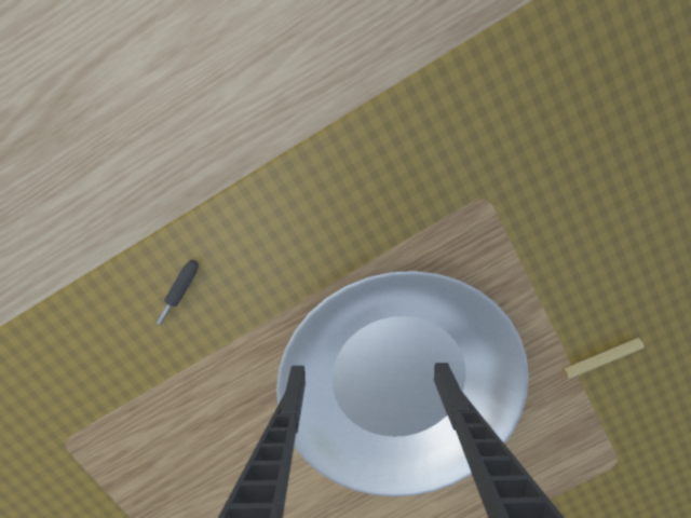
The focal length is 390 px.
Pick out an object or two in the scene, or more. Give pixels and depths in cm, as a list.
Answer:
- plate [389,380]: 29.2 cm
- plug [179,288]: 26.3 cm

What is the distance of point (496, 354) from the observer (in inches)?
10.97

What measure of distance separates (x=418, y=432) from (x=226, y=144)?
0.77m

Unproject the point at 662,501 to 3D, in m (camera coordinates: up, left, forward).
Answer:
(-0.205, -0.269, 0.334)

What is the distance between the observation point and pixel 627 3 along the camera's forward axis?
240mm

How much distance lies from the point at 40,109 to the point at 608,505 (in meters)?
1.15

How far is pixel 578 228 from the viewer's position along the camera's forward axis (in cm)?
27.3

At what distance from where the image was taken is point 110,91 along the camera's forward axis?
0.85 metres

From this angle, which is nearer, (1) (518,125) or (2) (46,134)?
(1) (518,125)

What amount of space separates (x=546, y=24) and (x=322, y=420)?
11.87 inches

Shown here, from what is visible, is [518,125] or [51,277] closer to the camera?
[518,125]

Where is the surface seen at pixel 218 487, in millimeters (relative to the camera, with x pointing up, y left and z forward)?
(-182, 101, 314)

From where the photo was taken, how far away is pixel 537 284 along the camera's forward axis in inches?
11.11

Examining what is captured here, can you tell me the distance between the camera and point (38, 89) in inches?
33.07

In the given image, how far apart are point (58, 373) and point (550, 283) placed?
14.17 inches

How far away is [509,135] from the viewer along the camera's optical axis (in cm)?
25.6

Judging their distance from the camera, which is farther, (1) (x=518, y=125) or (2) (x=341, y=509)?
(2) (x=341, y=509)

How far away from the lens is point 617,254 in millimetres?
279
